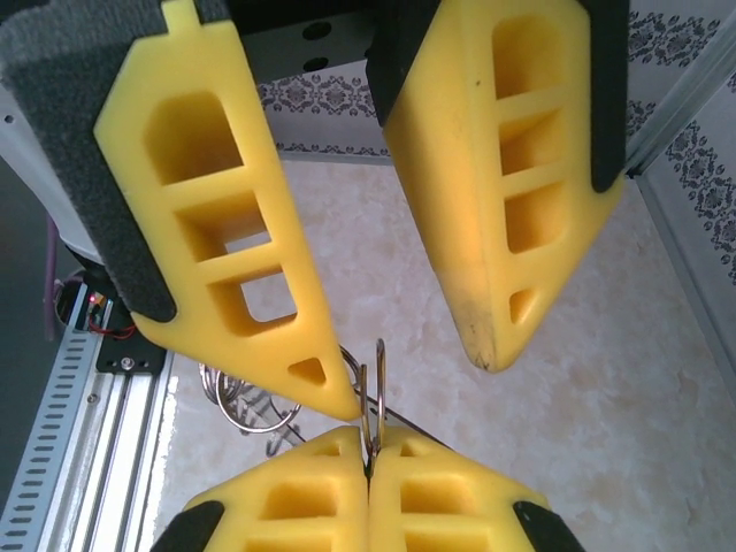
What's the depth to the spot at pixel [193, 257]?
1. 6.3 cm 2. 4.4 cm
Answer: 1.
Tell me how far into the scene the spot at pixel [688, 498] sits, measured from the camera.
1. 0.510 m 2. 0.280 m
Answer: 1.
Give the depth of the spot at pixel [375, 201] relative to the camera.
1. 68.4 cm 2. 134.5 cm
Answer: 1.
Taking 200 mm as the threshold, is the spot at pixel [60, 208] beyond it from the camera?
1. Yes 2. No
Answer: 1.
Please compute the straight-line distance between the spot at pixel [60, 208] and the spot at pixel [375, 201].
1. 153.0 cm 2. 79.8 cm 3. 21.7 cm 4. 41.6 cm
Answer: 4.
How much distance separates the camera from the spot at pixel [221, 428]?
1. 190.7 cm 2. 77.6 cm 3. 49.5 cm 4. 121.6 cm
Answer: 3.
